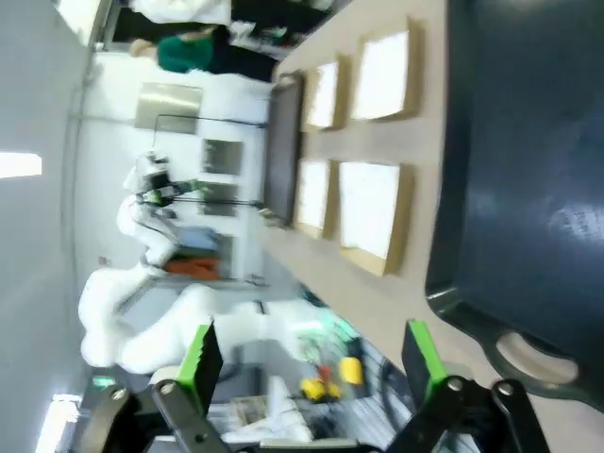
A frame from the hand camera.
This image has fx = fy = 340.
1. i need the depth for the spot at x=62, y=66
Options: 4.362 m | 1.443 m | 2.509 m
2.509 m
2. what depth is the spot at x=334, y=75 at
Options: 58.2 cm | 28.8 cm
58.2 cm
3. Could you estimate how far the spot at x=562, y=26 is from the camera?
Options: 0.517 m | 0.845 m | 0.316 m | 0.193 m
0.193 m
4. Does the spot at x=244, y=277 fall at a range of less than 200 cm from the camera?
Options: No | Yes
No
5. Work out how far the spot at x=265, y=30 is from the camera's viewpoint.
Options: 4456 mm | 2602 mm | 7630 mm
2602 mm
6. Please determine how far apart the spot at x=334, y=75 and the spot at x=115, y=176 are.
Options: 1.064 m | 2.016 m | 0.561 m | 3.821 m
3.821 m
